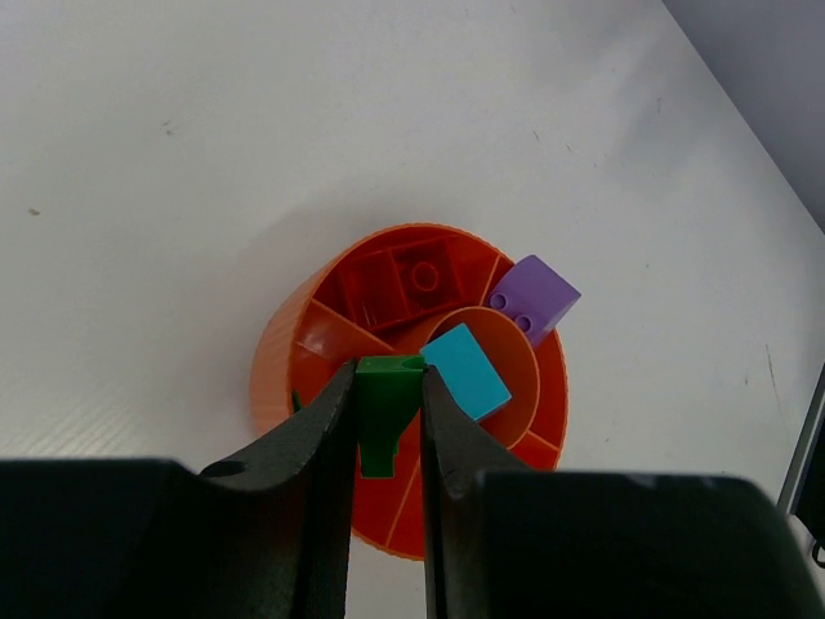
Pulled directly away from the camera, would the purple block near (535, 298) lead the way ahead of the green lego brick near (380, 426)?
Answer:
yes
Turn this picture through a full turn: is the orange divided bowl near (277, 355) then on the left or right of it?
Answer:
left
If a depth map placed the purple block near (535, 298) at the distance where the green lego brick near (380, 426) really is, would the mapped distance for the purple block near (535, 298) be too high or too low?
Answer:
too low
